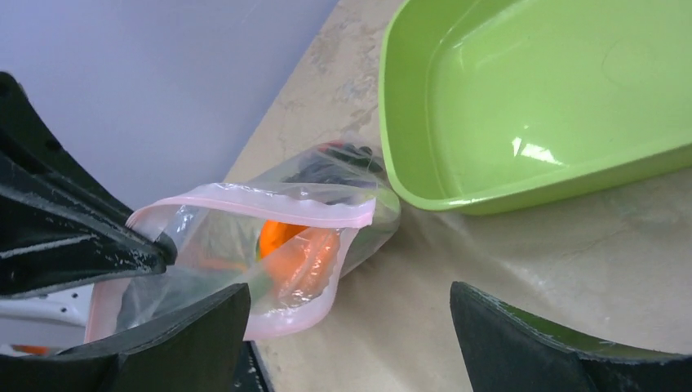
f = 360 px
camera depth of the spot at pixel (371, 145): 46.0 cm
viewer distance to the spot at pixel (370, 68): 53.2 cm
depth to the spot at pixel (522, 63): 35.0 cm
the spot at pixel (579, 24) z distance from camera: 32.4 cm
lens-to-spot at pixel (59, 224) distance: 16.5 cm
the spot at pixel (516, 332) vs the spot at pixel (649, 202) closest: the spot at pixel (516, 332)
